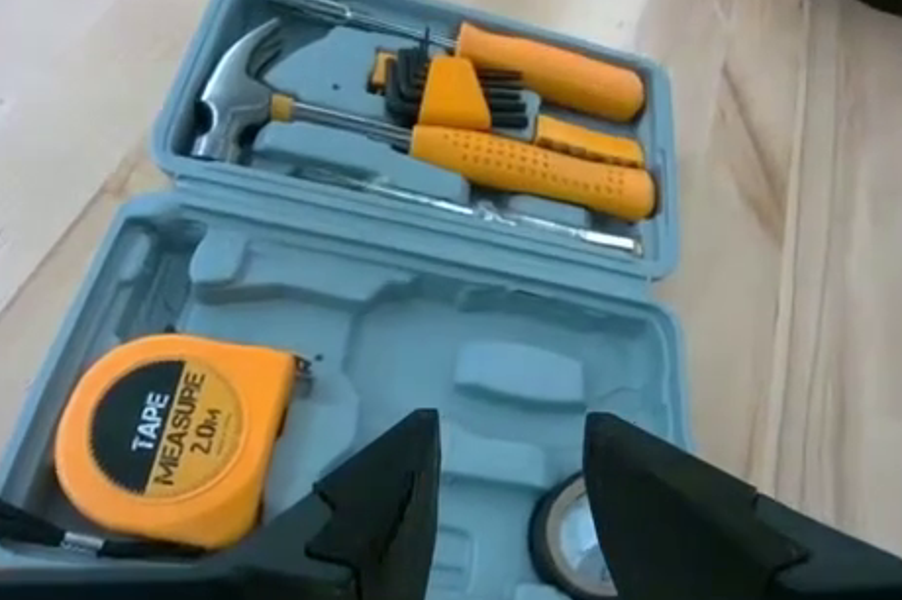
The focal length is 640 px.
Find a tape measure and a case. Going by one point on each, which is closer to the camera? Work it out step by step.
Tape measure: at (175, 412), depth ≈ 18.1 cm
Case: at (481, 318), depth ≈ 23.8 cm
Depths: 18.1 < 23.8
Closer to the camera: tape measure
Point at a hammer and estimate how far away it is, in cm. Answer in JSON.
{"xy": [502, 163], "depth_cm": 25.6}
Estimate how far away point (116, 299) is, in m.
0.201
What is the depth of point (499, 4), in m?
0.331
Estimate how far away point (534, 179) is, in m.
0.258
